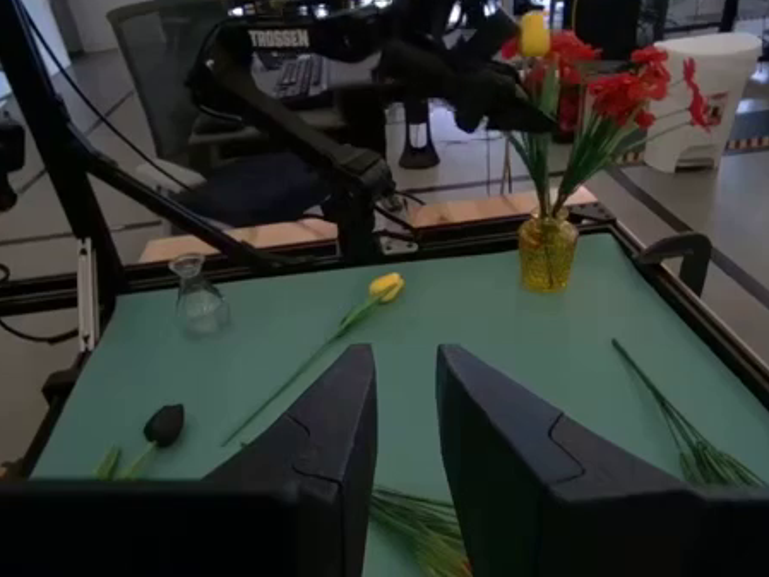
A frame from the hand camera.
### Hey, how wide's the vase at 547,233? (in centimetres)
6.6 centimetres

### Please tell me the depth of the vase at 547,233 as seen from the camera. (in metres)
0.691 metres

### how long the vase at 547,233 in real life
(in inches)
3.8 inches

